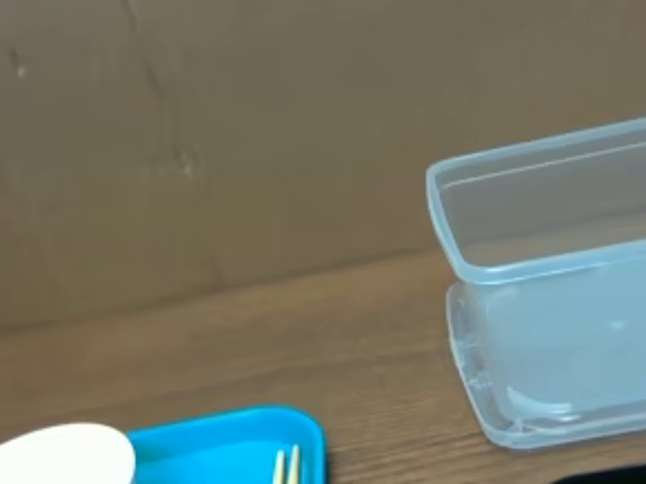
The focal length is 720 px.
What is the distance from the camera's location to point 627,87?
1.902 ft

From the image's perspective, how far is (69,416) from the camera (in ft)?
1.682

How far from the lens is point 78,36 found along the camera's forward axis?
574mm

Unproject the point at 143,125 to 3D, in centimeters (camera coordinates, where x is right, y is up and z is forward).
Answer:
(-14.6, 9.4, 60.1)

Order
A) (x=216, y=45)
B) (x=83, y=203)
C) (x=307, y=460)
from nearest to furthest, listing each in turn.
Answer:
(x=307, y=460) → (x=216, y=45) → (x=83, y=203)

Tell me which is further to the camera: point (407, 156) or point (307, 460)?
point (407, 156)

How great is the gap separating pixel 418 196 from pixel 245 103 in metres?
0.164

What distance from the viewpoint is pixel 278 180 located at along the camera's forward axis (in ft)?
2.027

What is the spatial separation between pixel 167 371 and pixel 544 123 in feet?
1.185

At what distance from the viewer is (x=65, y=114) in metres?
0.599

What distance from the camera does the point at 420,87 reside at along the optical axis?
584mm

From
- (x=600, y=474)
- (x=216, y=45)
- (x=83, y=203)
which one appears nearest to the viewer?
(x=600, y=474)

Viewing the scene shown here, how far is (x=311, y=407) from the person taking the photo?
1.491 ft

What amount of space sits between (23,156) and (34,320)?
16.0 cm

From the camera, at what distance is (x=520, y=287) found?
0.337 meters

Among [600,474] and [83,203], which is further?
[83,203]

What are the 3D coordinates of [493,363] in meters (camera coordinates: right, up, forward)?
(0.089, -0.063, 0.371)

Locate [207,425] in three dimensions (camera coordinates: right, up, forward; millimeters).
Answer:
(-70, -112, 434)

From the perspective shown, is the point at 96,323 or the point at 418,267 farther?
the point at 96,323

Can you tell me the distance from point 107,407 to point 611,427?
34.0 centimetres

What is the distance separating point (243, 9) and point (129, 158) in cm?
15.5

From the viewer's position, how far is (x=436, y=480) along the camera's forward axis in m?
0.367

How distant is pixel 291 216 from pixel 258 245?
41 millimetres
